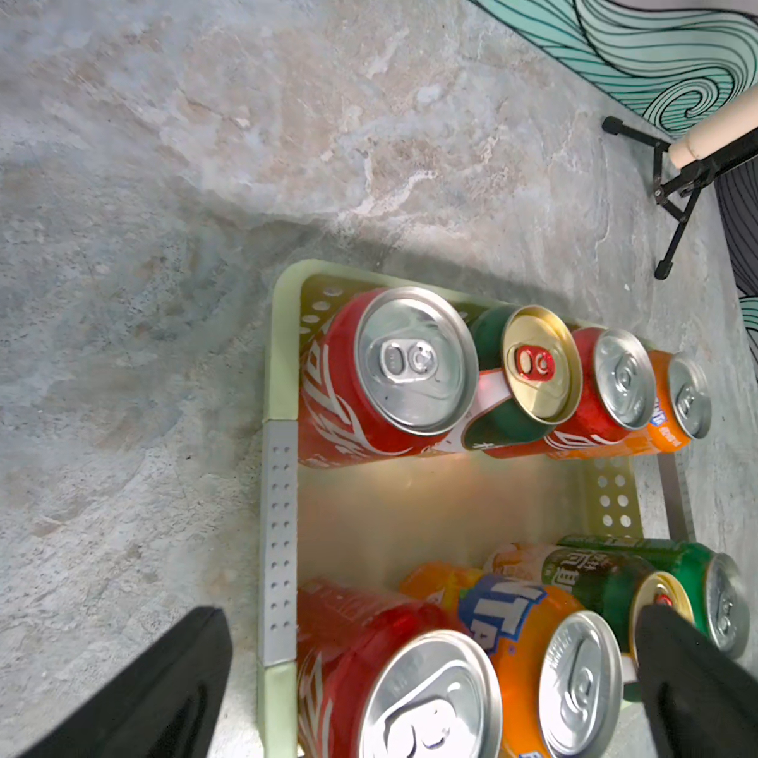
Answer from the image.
How far must the jaws travel forward to reach the level of the orange can at pixel column 549, row 643? Answer in cm.
4.3
how far left-right is the bright green can at pixel column 705, row 570 relative to the hand
Answer in cm.
right by 15.8
How close are the fingertips to the red can at pixel column 390, row 374, distance-wise? Answer in cm.
8.0
Could you work out how far sideways the hand needs to shift to line up with the orange can at pixel column 549, row 643? Answer in cm.
right by 4.6
How much up-down offset separates the orange can at pixel column 549, row 643 from the TCP's approach line in the tool frame? Answer in cm.
down by 7.0
How deep is the bright green can at pixel column 705, row 570 relative to the fingertips, in the gripper's pointing direction? Answer in cm.
11.1
